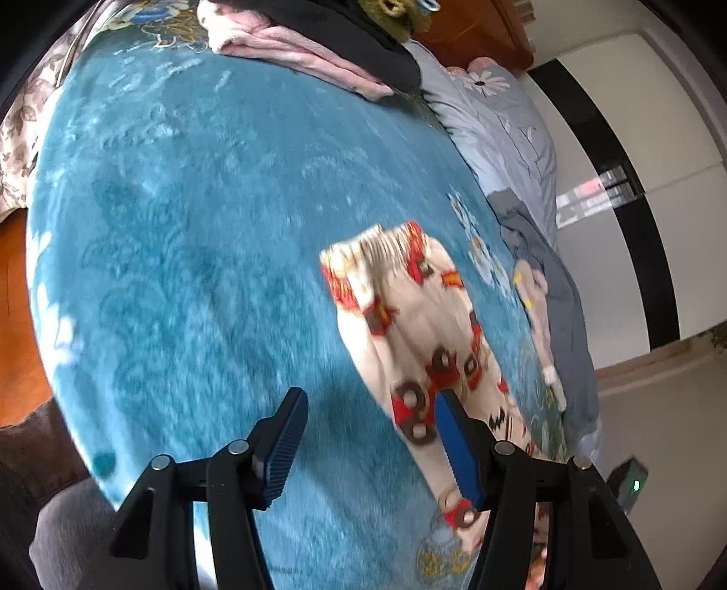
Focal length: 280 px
Tell me how far into the scene pixel [307, 316] sits, measured from the camera. Answer in inches. Leave out the unit. 6.3
Tell me how far into the scene pixel [360, 296] sits, measured from the camera. Answer in inches. Leave out the unit. 5.9
What's the camera's distance to pixel [433, 528] (inches)? Leave out the unit. 6.7
whether pixel [410, 146] is farther from the viewer than pixel [237, 204]
Return a boolean. true
What is the Euclidean distance between pixel [360, 296] and pixel [207, 149] (inches)? Leave out the unit. 5.6
Find the depth of pixel [242, 348]. Answer in inches. Leave out the unit. 5.0
